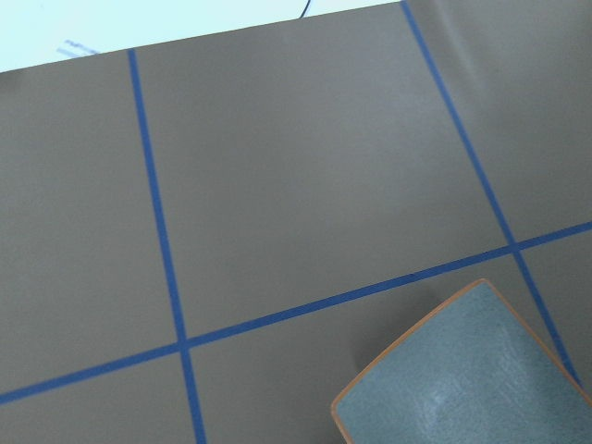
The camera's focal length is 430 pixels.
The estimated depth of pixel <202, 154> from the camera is 21.2 in.
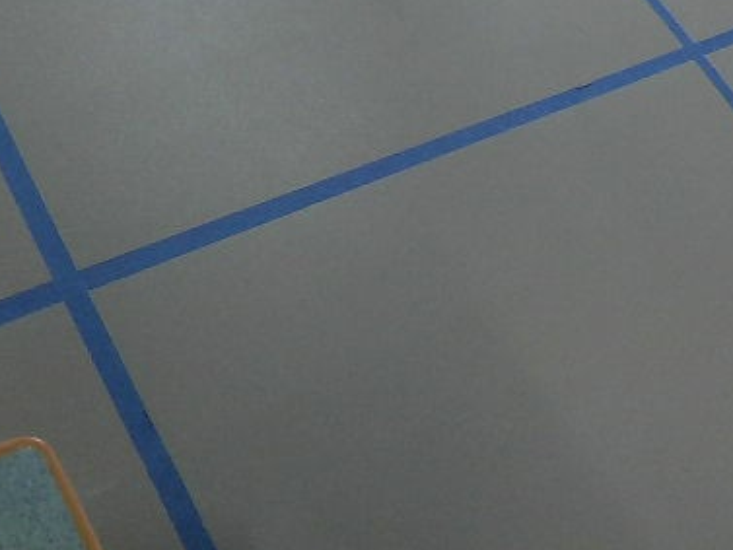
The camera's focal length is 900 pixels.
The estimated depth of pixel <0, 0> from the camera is 16.7 in.
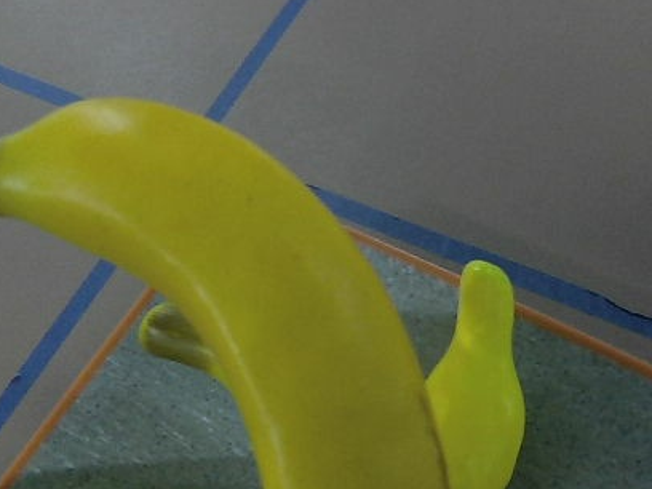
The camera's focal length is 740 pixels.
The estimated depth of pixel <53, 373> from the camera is 12.6 in.
